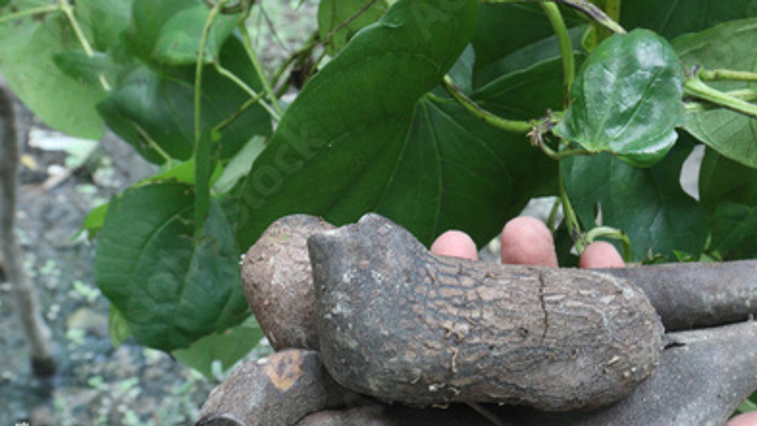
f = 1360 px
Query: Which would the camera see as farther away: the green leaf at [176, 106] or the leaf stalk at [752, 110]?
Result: the green leaf
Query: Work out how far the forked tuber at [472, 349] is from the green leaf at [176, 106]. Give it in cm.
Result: 24.7 cm
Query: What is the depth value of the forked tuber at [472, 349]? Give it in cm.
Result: 45.3 cm
